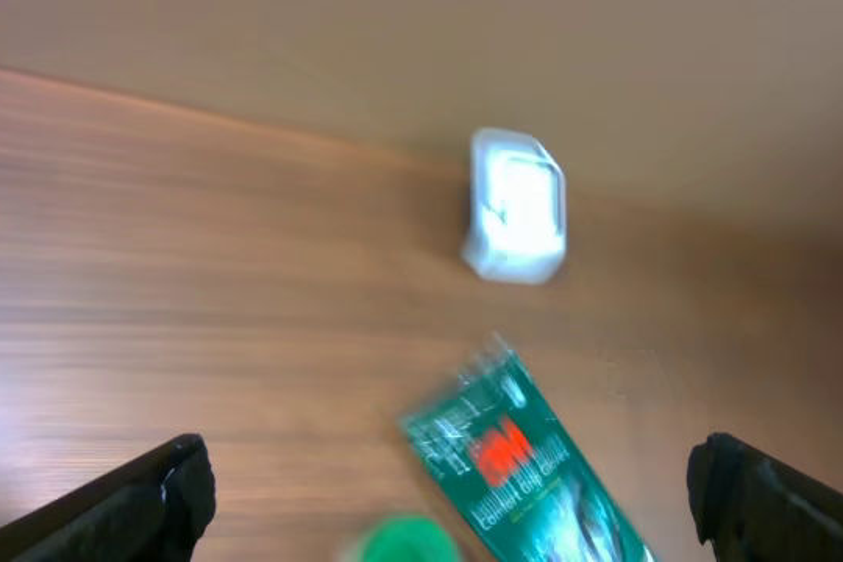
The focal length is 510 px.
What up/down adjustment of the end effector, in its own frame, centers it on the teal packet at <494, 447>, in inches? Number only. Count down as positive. 9.9
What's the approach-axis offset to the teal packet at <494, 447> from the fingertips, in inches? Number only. 10.4
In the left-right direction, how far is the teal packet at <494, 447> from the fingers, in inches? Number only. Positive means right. 1.2
